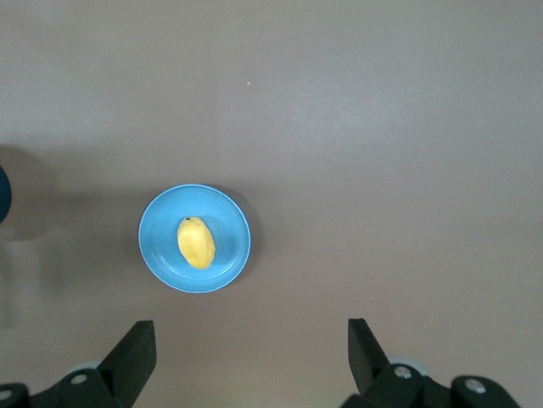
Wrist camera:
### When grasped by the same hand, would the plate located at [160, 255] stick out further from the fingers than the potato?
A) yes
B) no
A

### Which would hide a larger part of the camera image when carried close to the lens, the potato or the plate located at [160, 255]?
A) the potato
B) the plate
B

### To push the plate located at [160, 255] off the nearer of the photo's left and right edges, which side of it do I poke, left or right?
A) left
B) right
B

